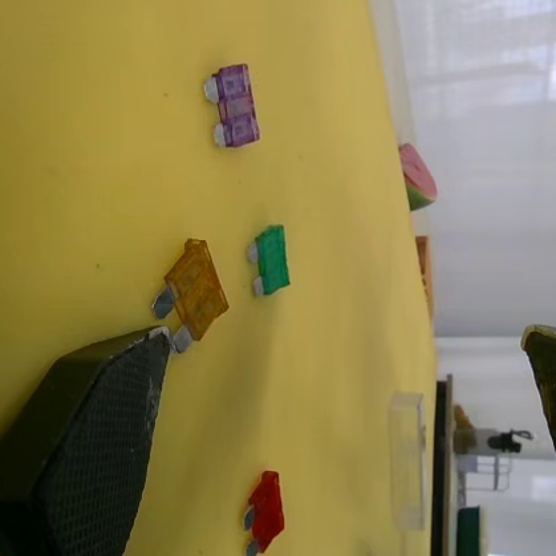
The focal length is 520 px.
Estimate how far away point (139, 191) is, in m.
0.099
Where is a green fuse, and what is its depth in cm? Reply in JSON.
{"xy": [270, 259], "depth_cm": 14.9}
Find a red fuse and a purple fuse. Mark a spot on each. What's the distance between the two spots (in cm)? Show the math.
Red fuse: pixel (264, 510), depth ≈ 14.2 cm
Purple fuse: pixel (232, 102), depth ≈ 12.6 cm
Gap in the image plane ≈ 10.6 cm
Depth gap = 14.2 - 12.6 = 1.6 cm
Total distance = √(gap in the image plane² + depth gap²) = √(10.6² + 1.6²) = 10.7 cm
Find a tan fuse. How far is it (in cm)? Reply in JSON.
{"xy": [193, 288], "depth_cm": 11.2}
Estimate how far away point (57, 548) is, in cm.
5.9
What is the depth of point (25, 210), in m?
0.074
